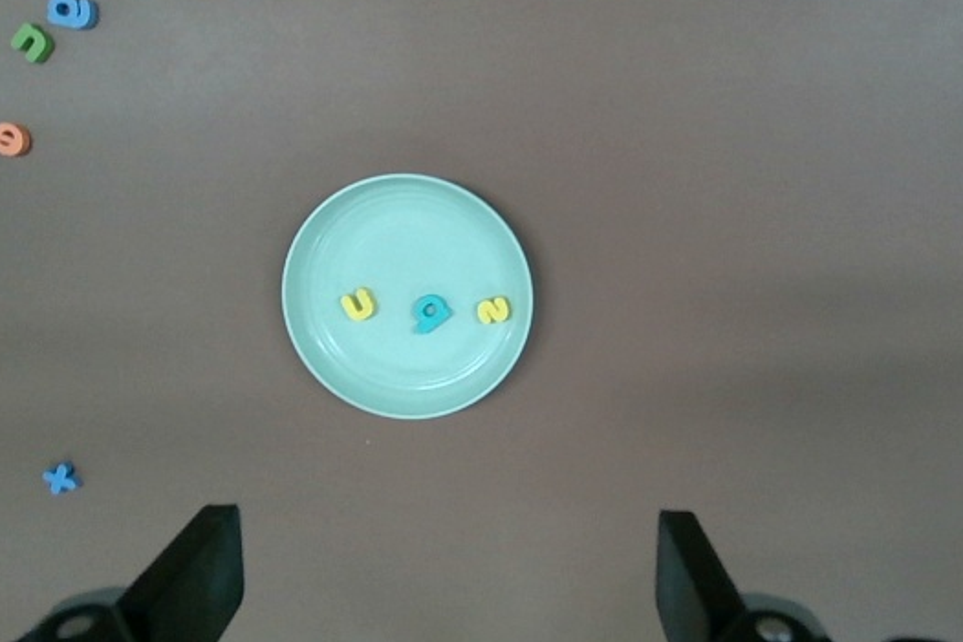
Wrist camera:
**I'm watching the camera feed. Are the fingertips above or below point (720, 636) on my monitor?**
The fingertips appear above point (720, 636) in the photo.

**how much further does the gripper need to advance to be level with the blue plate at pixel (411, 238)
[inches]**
It's 16.2 inches.

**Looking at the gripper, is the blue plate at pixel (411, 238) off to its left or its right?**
Left, as far as I can tell.

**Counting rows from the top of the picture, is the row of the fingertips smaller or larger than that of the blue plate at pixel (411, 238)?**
The row number is larger for the fingertips.

